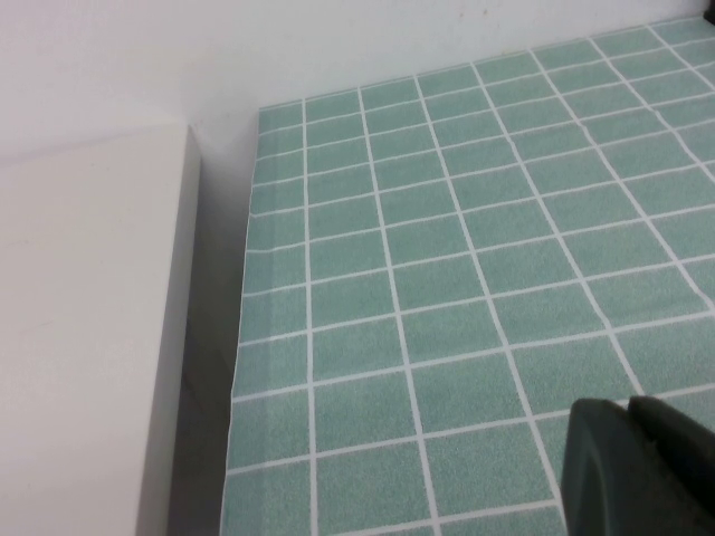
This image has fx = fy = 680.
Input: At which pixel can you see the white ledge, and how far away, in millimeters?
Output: 77,335, 398 millimeters
